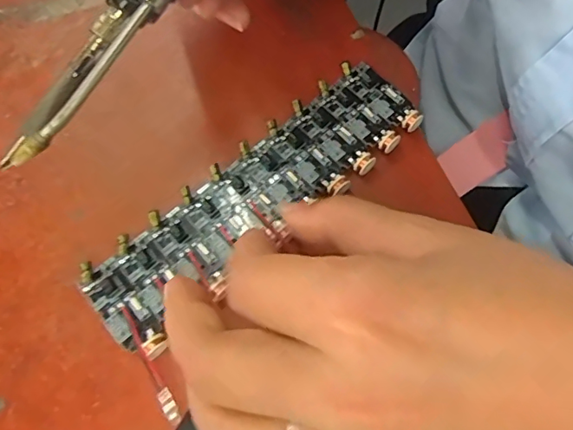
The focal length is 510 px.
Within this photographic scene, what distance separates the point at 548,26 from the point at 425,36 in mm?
218

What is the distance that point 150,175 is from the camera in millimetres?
236

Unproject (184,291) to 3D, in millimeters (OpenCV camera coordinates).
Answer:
(-34, 25, 186)

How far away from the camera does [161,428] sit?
0.670 ft

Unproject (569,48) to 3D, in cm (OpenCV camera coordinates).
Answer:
(12.2, -7.1, 20.1)

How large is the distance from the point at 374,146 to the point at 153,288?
4.33 inches

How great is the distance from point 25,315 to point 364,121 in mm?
159

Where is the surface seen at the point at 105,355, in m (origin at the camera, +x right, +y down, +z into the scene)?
(-0.066, 0.051, 0.211)

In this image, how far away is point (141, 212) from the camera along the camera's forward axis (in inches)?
9.04

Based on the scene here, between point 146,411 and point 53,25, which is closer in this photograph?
point 146,411

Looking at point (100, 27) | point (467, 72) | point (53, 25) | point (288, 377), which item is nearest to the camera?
point (288, 377)

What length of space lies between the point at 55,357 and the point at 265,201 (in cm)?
9.7

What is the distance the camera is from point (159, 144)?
9.46 inches

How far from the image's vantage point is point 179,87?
0.808 feet

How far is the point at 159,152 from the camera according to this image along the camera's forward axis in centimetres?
23.9

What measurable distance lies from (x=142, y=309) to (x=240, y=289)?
0.217ft

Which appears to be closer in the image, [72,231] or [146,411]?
[146,411]

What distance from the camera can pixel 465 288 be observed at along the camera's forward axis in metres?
0.137

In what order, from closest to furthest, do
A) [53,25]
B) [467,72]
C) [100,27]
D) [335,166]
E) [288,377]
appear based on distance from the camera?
[288,377]
[100,27]
[335,166]
[53,25]
[467,72]

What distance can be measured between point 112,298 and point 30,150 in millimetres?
66

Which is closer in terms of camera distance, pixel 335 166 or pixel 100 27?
pixel 100 27

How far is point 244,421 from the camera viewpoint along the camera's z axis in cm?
15.1

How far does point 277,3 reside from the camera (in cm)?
25.8
